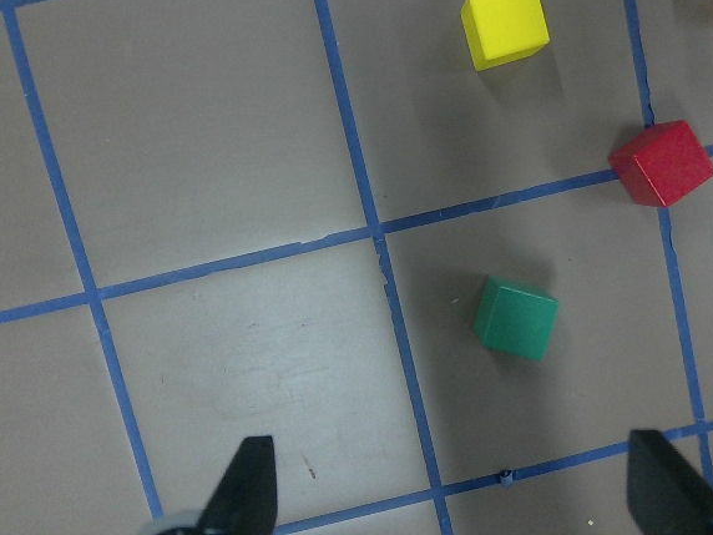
the red block at (663, 163) left or right of hand: Right.
axial distance tip to the red block at (663, 163): 0.287 meters.
